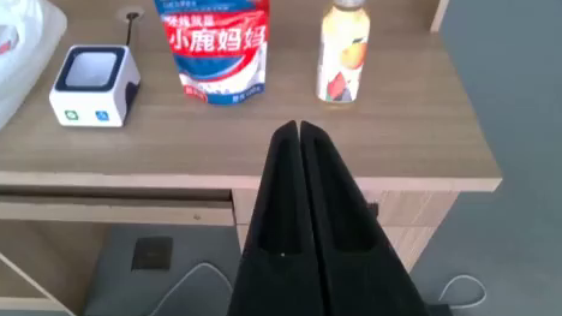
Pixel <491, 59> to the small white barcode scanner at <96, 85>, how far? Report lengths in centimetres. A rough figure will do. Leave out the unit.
174
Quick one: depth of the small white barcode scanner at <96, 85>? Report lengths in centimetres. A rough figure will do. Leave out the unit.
54
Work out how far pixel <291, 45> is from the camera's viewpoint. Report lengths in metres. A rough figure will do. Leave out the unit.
0.70
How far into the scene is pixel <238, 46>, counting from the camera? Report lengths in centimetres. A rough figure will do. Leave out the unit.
54
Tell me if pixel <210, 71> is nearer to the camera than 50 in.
yes
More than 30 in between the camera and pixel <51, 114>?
no
